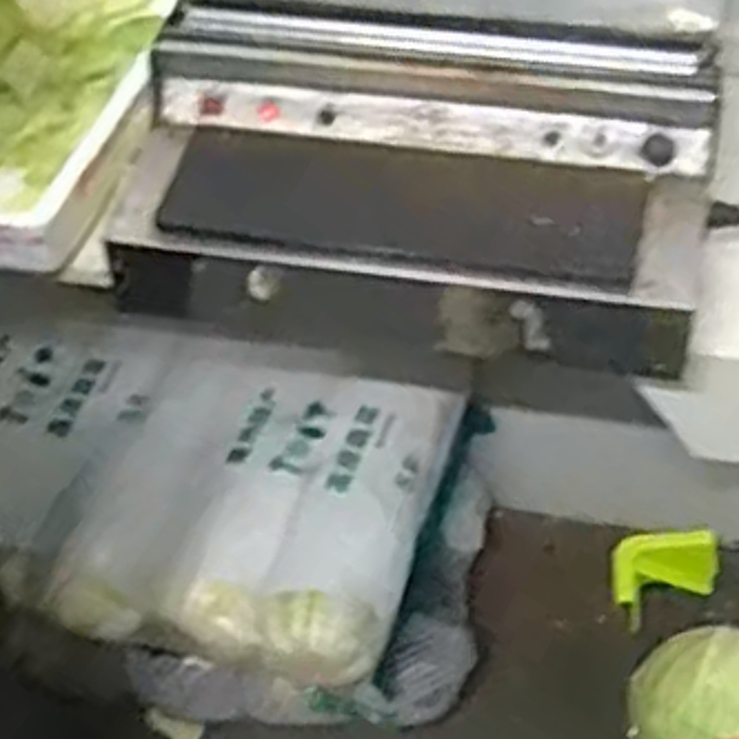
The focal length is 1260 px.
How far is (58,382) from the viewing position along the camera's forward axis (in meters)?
1.65

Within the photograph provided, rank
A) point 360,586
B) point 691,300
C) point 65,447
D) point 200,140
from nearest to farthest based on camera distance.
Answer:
point 691,300 < point 200,140 < point 360,586 < point 65,447

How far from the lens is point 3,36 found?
51.74 inches

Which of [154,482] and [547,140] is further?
[154,482]

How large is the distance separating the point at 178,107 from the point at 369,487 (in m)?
0.54

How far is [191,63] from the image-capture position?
1.12 m

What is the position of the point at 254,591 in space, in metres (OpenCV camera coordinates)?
(-0.130, 0.252, 1.446)

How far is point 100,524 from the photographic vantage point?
1507mm

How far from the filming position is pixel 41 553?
4.889 feet

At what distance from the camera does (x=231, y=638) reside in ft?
4.74

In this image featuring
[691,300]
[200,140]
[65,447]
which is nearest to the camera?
[691,300]

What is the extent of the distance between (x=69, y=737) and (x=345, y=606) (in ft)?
1.40

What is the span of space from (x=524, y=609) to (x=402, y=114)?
907mm

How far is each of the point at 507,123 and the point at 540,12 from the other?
0.740 feet

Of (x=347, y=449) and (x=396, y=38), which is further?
(x=347, y=449)

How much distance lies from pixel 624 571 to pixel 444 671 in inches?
30.06

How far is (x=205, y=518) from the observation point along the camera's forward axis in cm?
148.7

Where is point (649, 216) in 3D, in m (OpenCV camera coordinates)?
(0.224, -0.123, 1.003)

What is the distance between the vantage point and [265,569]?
4.750 ft

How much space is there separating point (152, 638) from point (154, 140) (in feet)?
2.23

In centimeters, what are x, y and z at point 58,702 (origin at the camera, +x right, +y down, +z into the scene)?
(-37.6, 40.4, 155.7)

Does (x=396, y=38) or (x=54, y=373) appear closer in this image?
(x=396, y=38)

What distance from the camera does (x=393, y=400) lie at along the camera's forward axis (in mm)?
1546
